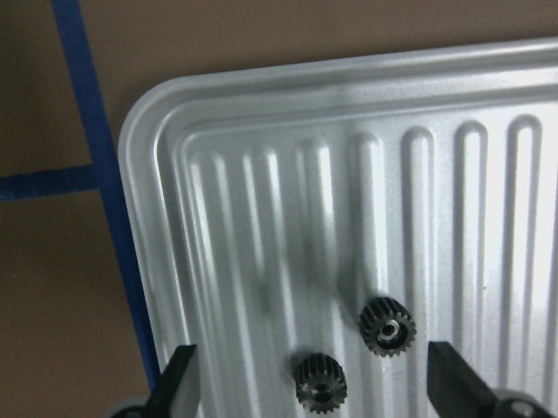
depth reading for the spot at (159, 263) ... 6.4 inches.
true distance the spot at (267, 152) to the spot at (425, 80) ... 2.5 inches.
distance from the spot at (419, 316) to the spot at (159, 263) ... 4.4 inches.
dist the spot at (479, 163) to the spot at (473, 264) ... 1.7 inches.
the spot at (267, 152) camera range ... 6.2 inches.
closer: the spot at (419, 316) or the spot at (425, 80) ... The spot at (425, 80).
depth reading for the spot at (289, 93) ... 5.9 inches.
